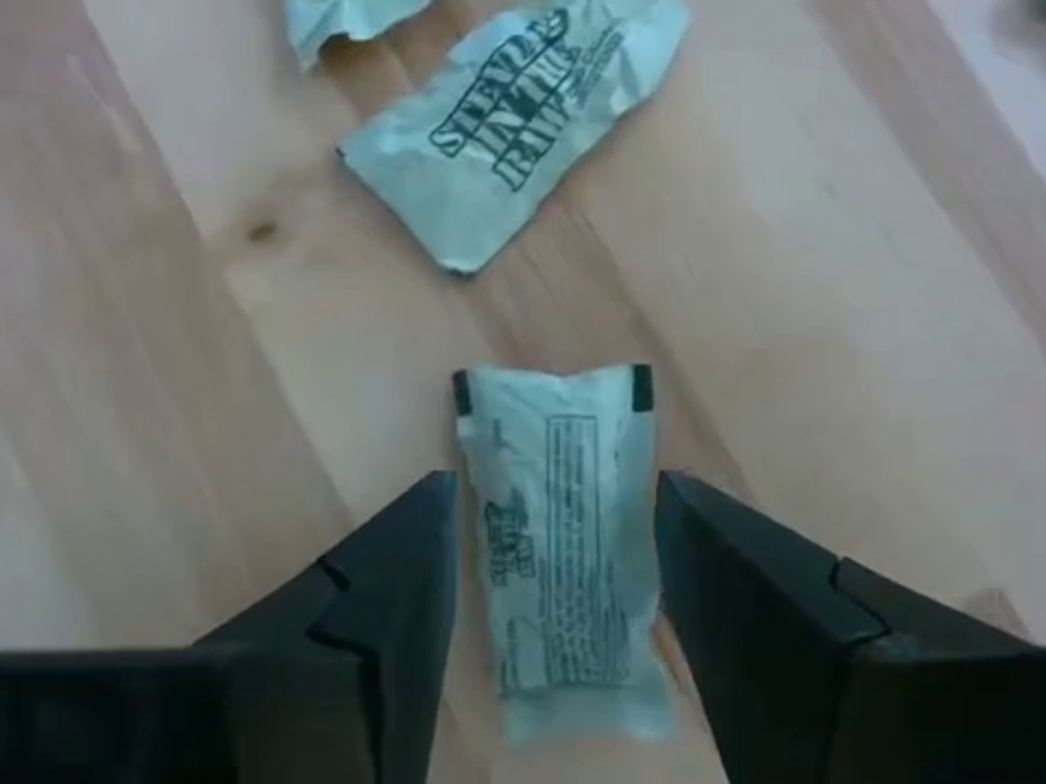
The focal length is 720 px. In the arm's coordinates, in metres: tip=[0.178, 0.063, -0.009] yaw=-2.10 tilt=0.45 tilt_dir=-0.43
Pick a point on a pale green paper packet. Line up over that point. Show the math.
Pale green paper packet: pixel (463, 153)
Going straight down, the gripper lands at: (574, 509)
Gap right in the image ≈ -0.018 m
Gap up in the image ≈ 0.056 m
Image right, in the arm's axes = (cos(yaw), sin(yaw)) = (cos(-2.10), sin(-2.10)) = (-0.505, -0.863)
Image up, in the arm's axes = (-sin(yaw), cos(yaw)) = (0.863, -0.505)
Move = gap right × image right + gap up × image up = -0.018 × (-0.505, -0.863) + 0.056 × (0.863, -0.505) = (0.057, -0.013) m
Goal = tip + move = (0.178, 0.063) + (0.057, -0.013) = (0.235, 0.050) m
Length of the move = √(0.057² + (-0.013)²) = 0.058 m
Lined up to begin with (within 0.02 m)? 0.058 ≥ 0.02, so no
